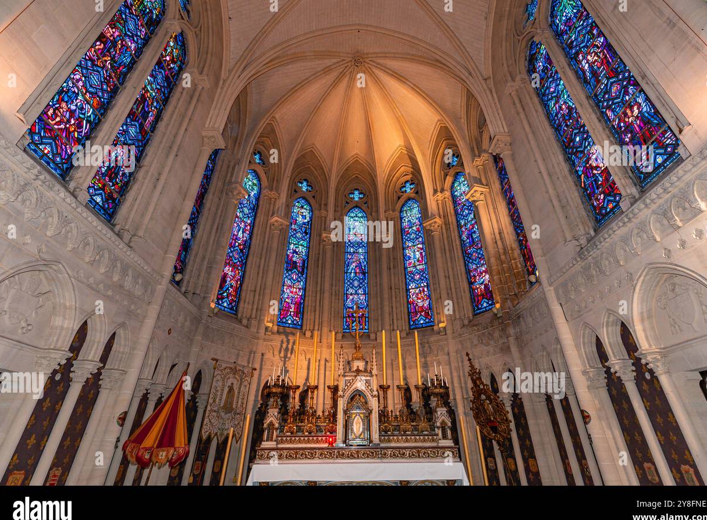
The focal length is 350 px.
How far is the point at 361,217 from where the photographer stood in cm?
1771

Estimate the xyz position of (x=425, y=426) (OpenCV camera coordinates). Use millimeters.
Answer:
(1562, 3600, 7454)

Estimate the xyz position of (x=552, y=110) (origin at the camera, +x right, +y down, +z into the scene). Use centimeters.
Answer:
(516, -387, 885)

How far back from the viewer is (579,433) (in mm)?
7418

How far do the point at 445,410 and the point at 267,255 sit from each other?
29.8ft

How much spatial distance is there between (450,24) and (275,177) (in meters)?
9.04

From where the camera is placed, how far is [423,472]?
20.0 feet

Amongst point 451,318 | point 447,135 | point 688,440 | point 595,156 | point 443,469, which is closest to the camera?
point 688,440

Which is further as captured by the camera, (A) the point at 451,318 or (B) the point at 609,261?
(A) the point at 451,318

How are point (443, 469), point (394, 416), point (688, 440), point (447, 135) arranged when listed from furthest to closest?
point (447, 135) → point (394, 416) → point (443, 469) → point (688, 440)

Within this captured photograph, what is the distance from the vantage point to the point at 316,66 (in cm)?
1494

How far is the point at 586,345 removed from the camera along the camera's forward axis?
6.96 metres

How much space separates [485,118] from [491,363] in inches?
349

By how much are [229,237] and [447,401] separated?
28.7 ft

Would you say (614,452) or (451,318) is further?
(451,318)

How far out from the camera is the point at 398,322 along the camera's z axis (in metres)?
14.1

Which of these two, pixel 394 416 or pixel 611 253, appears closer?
pixel 611 253

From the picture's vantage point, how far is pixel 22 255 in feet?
15.7

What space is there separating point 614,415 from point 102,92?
11498mm

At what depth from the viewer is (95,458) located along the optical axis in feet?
19.8

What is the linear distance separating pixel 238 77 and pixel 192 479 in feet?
39.3

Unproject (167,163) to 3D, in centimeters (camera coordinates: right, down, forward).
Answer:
(-445, -232, 840)

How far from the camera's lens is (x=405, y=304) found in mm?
14593
